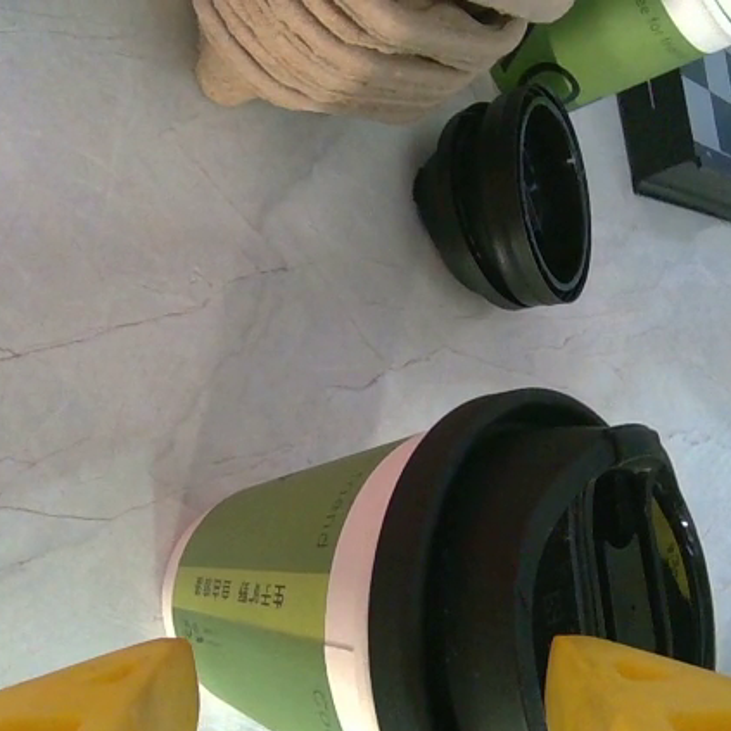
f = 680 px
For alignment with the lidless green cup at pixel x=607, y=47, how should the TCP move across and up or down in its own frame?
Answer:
right: 102 mm / up: 88 mm
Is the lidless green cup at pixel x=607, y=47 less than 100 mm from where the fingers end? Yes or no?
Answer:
no
